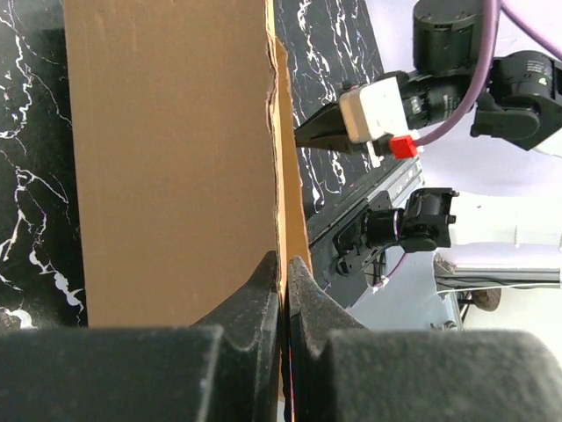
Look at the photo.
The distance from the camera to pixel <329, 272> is 56.0cm.
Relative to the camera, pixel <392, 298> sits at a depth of 70.6cm.
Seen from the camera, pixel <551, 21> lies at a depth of 61.5cm.
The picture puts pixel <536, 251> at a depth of 78.6cm.
